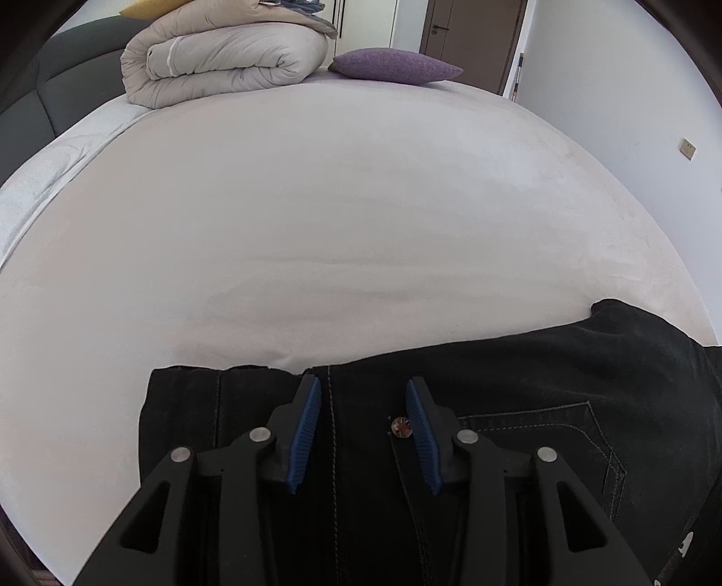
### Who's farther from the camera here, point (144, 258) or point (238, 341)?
That would be point (144, 258).

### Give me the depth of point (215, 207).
Around 208mm.

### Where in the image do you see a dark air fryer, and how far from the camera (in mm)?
No dark air fryer in view, so I can't say.

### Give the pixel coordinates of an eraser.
I can't find the eraser in this picture.

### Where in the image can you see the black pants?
(519, 405)

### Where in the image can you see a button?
(401, 427)

